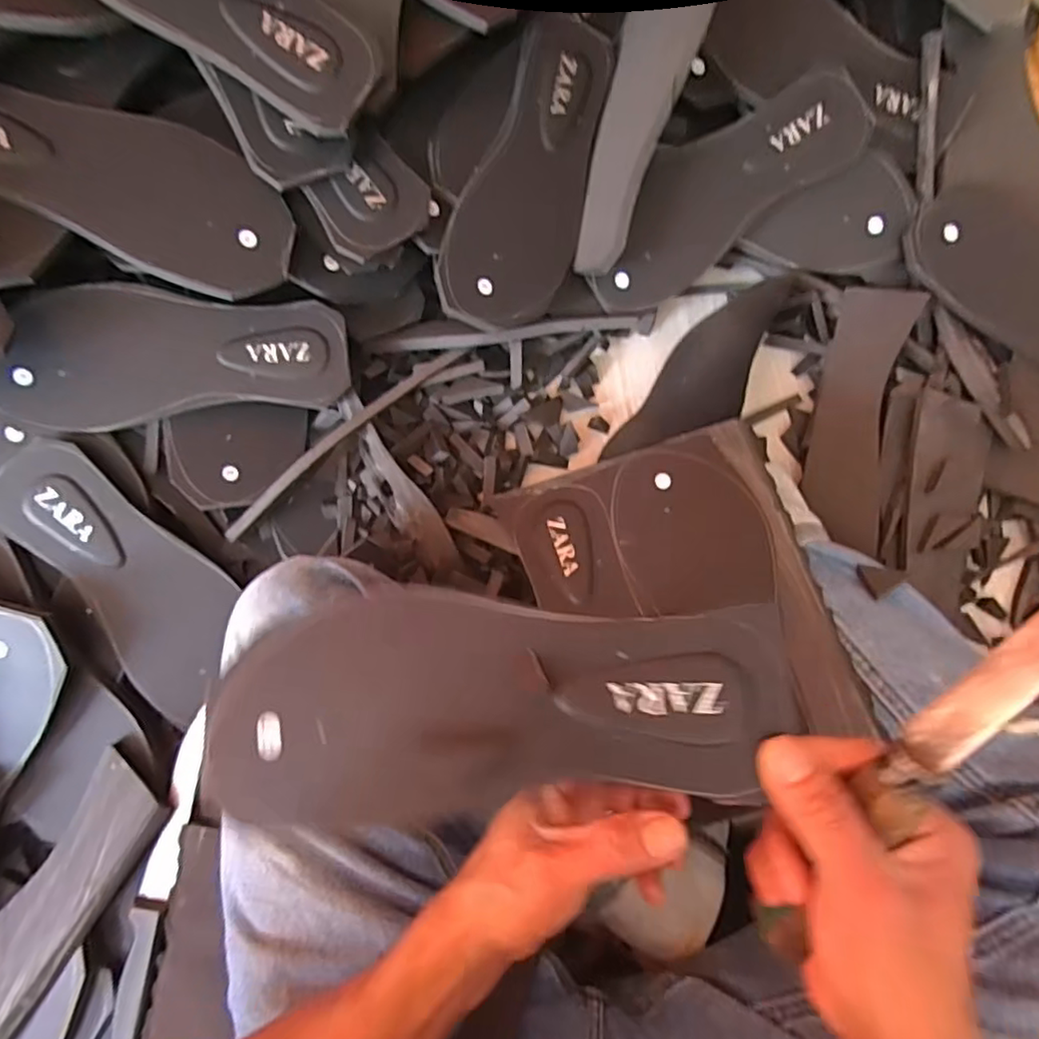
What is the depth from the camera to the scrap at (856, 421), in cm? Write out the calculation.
Opposite edges: (885, 289), (834, 542)
Real size across the view ≈ 21.0 cm
Size in pixels = sqrt((885 - 834)^2 + (542 - 289)^2) = 258 px
Focal length ≈ 620 px
Distance = focal length * real size / size in pixels = 620 * 21.0 / 258 = 50.5 cm
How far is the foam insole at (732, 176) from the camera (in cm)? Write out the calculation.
Opposite edges: (589, 284), (852, 82)
Real size across the view ≈ 27.5 cm
Size in pixels = sqrt((852 - 589)^2 + (284 - 82)^2) = 332 px
Distance = focal length * real size / size in pixels = 620 * 27.5 / 332 = 51.4 cm
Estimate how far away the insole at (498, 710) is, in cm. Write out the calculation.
Opposite edges: (209, 706), (798, 706)
Real size across the view ≈ 25.8 cm
Size in pixels = 798 - 209 = 589 px
Distance = focal length * real size / size in pixels = 620 * 25.8 / 589 = 27.2 cm
